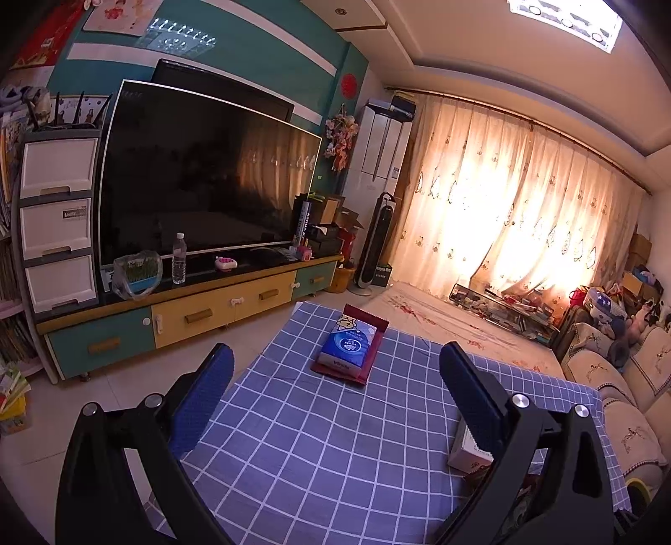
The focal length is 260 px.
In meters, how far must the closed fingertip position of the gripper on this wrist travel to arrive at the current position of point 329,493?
0.138

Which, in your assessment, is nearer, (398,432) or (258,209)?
(398,432)

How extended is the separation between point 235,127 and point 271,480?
148.6cm

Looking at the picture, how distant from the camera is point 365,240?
93.82 inches

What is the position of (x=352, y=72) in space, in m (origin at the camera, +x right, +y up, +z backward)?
(0.186, 1.951, -1.903)

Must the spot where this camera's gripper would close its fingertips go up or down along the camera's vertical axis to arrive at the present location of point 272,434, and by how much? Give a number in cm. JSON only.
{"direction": "down", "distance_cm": 10.5}

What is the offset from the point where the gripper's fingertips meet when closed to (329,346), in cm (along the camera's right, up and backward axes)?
(-0.4, -4.7, -16.5)

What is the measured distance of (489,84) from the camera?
5.166ft

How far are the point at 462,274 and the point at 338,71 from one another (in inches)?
93.21

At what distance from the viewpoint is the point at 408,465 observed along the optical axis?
18.7 cm

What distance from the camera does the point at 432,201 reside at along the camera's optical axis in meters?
2.523

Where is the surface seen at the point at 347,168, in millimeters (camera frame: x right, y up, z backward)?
(136, 1021, -2301)

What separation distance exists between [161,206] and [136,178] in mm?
208

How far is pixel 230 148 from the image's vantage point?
3.975ft

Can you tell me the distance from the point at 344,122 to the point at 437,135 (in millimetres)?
1082

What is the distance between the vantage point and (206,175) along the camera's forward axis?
46.01 inches

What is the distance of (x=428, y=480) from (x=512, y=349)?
1988 mm

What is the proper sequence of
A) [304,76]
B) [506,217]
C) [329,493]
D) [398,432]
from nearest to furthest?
[329,493], [398,432], [304,76], [506,217]

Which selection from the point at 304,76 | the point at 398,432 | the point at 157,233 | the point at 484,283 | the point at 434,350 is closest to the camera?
the point at 398,432

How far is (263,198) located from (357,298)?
1.152 meters

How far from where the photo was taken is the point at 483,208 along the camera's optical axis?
2.270 metres

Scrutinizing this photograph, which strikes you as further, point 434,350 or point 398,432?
point 434,350

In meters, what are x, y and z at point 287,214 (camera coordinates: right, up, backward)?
(-0.327, 0.452, -1.840)

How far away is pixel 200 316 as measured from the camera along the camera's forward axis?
1.127 meters

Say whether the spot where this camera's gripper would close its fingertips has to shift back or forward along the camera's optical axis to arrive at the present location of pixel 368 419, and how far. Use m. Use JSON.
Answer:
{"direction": "forward", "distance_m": 0.107}

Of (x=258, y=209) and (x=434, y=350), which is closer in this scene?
(x=434, y=350)

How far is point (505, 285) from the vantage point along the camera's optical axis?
227.8 cm
